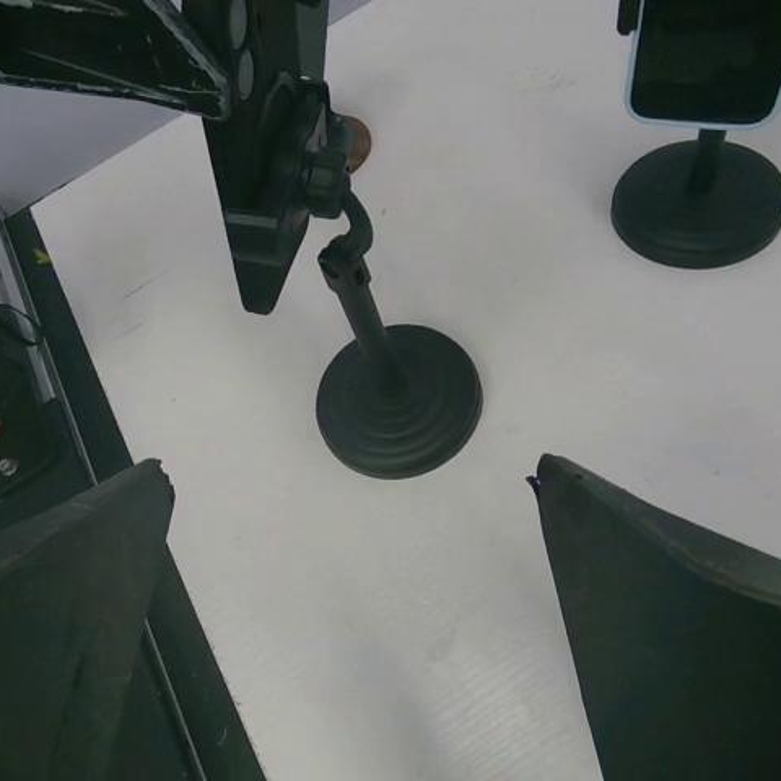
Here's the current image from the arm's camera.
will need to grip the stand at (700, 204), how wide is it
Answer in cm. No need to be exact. 11 centimetres
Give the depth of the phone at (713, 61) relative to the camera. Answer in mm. 311 millimetres
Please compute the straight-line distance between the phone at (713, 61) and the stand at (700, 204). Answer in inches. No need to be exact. 5 inches
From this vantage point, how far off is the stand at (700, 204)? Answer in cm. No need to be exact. 43 centimetres
